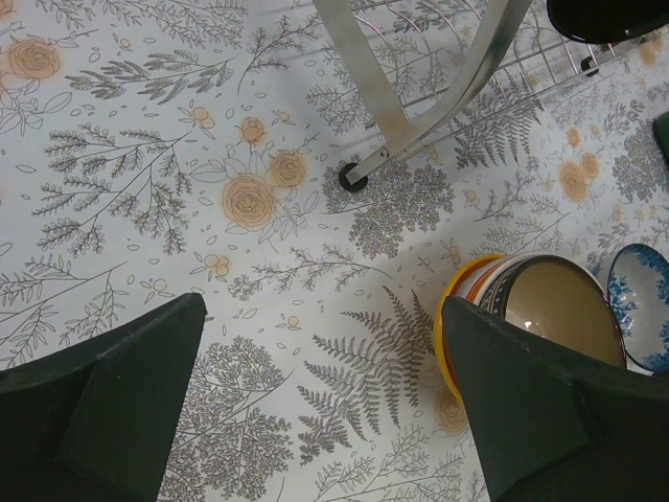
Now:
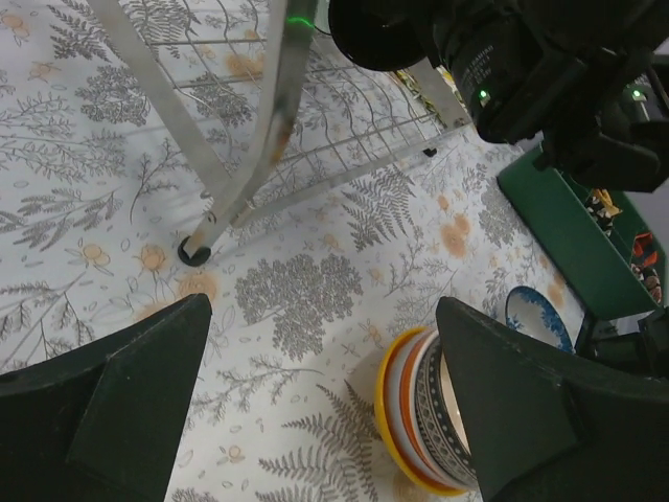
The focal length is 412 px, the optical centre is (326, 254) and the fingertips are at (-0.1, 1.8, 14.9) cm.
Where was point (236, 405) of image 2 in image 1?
[303, 282]
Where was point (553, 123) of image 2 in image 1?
out of view
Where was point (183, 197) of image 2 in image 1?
[290, 79]
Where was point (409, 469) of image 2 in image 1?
[454, 386]
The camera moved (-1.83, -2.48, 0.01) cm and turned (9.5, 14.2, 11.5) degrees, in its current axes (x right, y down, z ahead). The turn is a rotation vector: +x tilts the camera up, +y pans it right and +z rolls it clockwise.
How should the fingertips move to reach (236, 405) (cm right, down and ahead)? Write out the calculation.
Same point in image 1: (303, 282)
Lens distortion: small
With the camera's turn undone = (303, 282) rotated by (-9.5, -14.2, -11.5) degrees = (209, 370)
Disparity in y = 370 - 405 = -35 px
Pixels from centre = 370 - 254 = 116 px
Depth = (focal length * move down - pixels from centre * move ahead) / disparity = (412 * (-2.48) - 116 * 0.01) / (-35) = (-1021.76 - 1.16) / (-35) = -1022.92 / (-35) = 29.2 cm
Right of the camera = (x - centre x) * depth / focal length = (236 - 326) * 29.2 / 412 = -6.4 cm
Down from the camera = (y - centre y) * depth / focal length = (405 - 254) * 29.2 / 412 = 10.7 cm
From the fingertips = (right, down, depth) - fingertips = (-6.4, 10.7, 29.2) - (-0.1, 1.8, 14.9) = (-6.3, 8.9, 14.3) cm
Between the fingers? no
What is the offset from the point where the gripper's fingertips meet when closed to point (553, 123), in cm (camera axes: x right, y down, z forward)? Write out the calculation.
Same point in image 1: out of view, so can't triangulate
Depth ~ 24.8 cm
Right of the camera ~ 13.9 cm
Down from the camera ~ -8.0 cm
From the fingertips = (right, down, depth) - fingertips = (13.9, -8.0, 24.8) - (-0.1, 1.8, 14.9) = (14.0, -9.8, 9.9) cm
Between the fingers? no
